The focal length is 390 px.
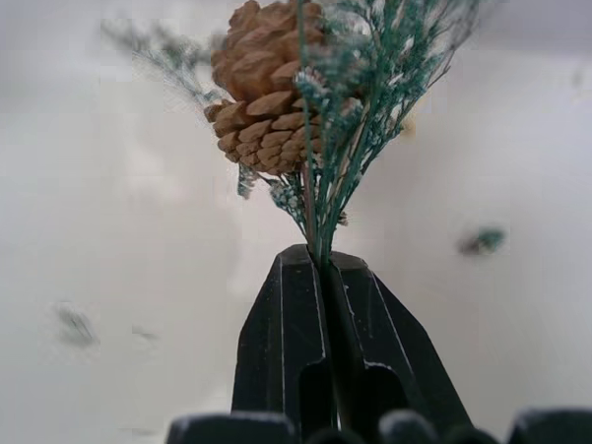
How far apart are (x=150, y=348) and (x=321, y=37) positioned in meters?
0.134

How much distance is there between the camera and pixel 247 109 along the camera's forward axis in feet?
0.290

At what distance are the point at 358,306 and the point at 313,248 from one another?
2.5 cm

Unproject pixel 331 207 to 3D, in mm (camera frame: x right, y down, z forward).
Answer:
(8, -3, 92)

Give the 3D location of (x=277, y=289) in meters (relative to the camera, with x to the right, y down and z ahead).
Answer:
(-0.004, 0.013, 0.075)

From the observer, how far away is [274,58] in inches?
3.35

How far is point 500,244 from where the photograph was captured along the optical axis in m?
0.194

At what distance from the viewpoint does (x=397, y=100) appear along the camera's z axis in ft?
0.299

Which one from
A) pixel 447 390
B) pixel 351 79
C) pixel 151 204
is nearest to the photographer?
pixel 447 390

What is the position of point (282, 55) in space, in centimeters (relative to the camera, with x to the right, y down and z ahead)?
(-0.3, -3.6, 8.5)

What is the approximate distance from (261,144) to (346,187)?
0.022 metres

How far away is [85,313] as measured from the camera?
6.33 inches

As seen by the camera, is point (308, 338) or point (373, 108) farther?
point (373, 108)

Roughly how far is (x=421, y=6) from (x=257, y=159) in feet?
0.163

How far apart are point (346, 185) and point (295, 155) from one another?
1.4 centimetres

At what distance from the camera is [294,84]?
85 mm

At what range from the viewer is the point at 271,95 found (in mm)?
85

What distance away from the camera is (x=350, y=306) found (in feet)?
0.229

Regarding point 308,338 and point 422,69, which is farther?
point 422,69

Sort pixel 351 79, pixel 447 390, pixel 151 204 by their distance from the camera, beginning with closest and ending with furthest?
pixel 447 390, pixel 351 79, pixel 151 204

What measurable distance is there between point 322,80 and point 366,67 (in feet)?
0.035

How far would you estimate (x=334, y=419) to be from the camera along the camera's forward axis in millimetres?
63

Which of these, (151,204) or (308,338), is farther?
(151,204)
